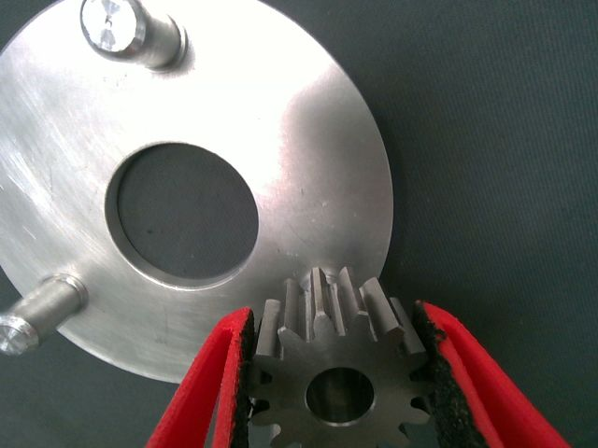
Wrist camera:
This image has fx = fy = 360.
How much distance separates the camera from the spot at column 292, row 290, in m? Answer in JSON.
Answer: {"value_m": 0.093}
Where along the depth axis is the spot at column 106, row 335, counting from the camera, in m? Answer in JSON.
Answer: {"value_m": 0.132}
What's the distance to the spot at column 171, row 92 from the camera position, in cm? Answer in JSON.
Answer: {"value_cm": 10.3}
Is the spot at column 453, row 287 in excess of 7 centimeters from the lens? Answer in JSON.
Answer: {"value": true}
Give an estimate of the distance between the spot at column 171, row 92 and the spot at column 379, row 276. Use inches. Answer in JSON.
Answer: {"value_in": 3.6}
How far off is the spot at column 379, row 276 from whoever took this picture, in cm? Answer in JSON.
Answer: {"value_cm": 12.9}
